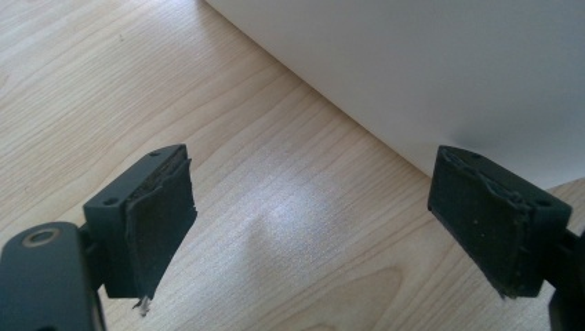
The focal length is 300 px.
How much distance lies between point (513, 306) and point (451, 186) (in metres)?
0.08

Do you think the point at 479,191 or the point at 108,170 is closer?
the point at 479,191

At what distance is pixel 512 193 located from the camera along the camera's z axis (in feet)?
0.22

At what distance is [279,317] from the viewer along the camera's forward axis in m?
0.13

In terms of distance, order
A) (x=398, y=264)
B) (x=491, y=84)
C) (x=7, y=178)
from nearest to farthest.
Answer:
(x=491, y=84) → (x=398, y=264) → (x=7, y=178)

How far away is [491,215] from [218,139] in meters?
0.13

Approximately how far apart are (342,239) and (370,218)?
16 millimetres

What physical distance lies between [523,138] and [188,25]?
7.49 inches

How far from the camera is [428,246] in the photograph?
13.5cm

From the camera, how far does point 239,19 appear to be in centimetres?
17.2

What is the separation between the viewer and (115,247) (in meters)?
0.07

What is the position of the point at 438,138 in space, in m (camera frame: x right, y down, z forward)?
(0.050, -0.009, 0.103)

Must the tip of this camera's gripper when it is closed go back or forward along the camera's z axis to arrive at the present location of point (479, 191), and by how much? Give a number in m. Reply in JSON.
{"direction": "back", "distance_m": 0.032}

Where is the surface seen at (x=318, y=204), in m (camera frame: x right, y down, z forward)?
(0.012, 0.019, 0.146)

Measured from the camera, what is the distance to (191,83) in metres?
0.18

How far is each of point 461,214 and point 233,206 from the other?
102 mm

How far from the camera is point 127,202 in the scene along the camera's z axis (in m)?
0.07

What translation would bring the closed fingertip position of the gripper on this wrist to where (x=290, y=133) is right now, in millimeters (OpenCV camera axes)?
(-6, -13, 52)

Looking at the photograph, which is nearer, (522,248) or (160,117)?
(522,248)

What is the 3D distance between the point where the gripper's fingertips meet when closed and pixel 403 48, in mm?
47

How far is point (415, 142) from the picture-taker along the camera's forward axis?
0.389 feet

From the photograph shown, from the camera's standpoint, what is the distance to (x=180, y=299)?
0.456 ft

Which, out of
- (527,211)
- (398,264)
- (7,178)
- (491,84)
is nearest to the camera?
(527,211)

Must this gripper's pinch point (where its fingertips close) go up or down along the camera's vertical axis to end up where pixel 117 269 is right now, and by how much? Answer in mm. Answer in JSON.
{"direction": "down", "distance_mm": 29}

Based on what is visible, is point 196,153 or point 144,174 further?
point 196,153

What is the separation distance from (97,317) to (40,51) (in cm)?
22.5

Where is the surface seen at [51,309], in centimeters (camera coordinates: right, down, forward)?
(-4.0, 2.4, 4.9)
